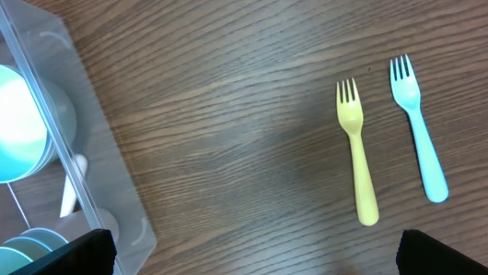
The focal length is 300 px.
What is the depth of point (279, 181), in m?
0.338
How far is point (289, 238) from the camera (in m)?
0.347
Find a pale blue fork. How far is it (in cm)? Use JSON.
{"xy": [404, 82], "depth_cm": 29.8}
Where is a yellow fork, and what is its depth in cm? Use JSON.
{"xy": [349, 107], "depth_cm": 30.9}
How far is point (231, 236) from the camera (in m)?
0.355
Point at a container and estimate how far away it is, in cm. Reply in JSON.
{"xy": [13, 35], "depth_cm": 24.4}
